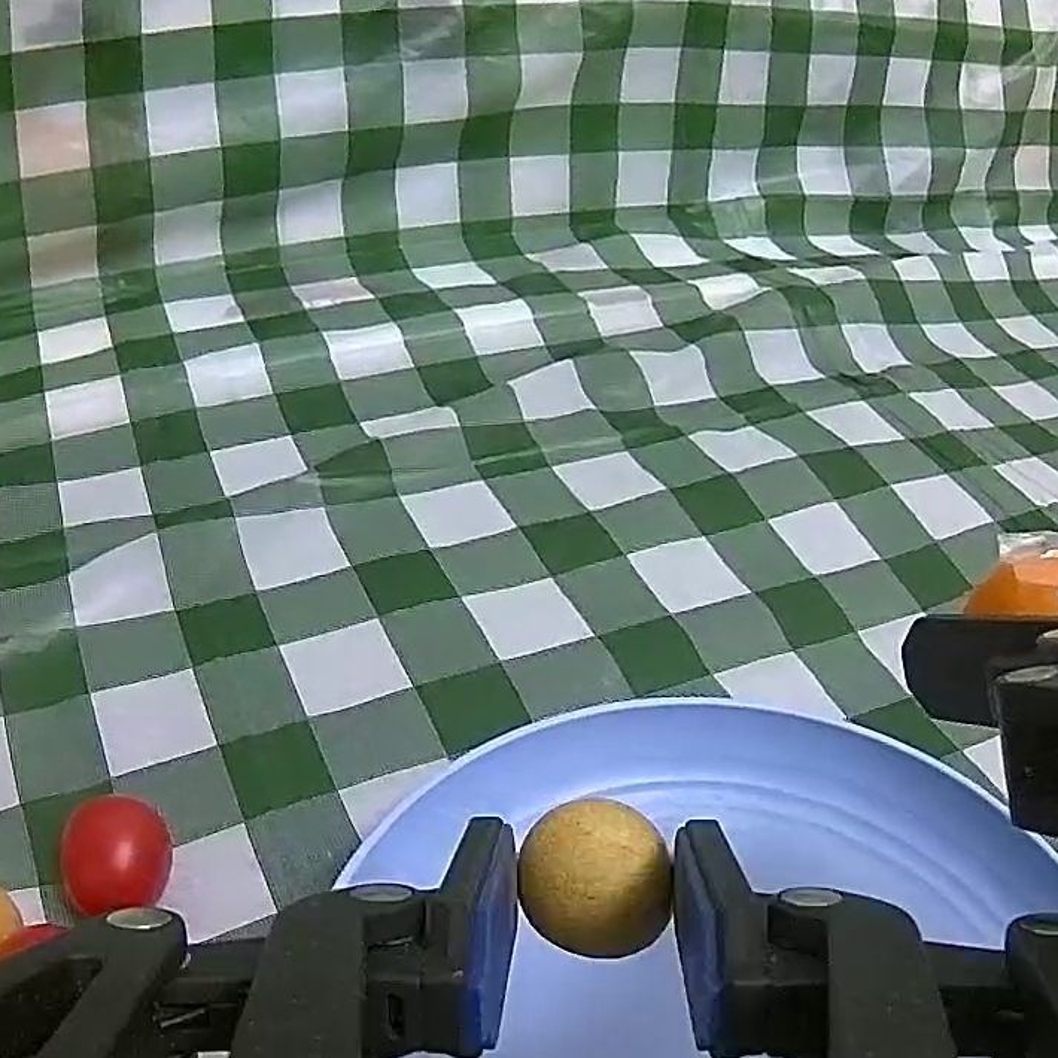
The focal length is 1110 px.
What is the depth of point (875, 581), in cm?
40.4
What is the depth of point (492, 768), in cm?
28.4
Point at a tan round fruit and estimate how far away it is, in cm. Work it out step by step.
Location: (593, 870)
Edge pixels: (594, 799), (594, 955)
Span in the image = 955 − 799 = 156 px
True span ≈ 2.0 cm
Depth = focal length × true span / span in the image = 1110 × 2.0 / 156 = 14.2 cm
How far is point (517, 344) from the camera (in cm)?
48.6
